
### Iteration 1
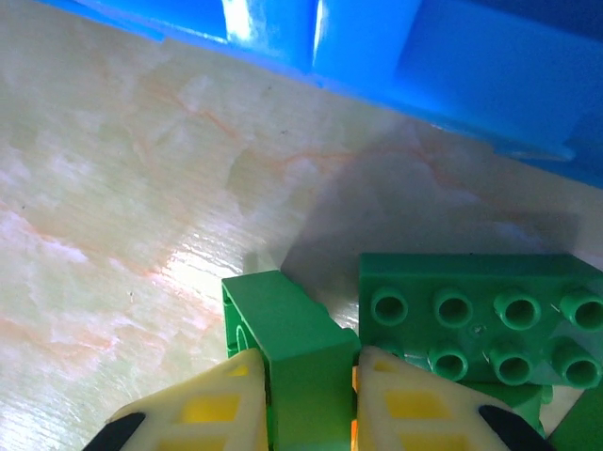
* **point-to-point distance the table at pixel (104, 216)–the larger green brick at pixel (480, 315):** 12cm
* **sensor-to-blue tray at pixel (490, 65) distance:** 5cm
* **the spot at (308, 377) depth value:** 8cm

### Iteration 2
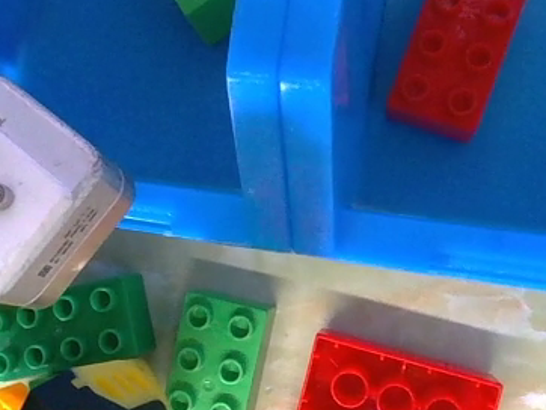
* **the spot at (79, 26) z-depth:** 25cm
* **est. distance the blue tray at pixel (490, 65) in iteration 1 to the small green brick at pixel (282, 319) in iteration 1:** 7cm
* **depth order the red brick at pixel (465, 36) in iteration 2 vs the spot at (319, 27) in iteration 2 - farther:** the red brick at pixel (465, 36) in iteration 2
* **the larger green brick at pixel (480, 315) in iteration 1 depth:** 9cm
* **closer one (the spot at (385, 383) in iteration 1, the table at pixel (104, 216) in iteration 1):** the spot at (385, 383) in iteration 1
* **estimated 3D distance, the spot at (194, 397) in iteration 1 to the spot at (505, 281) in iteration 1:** 8cm
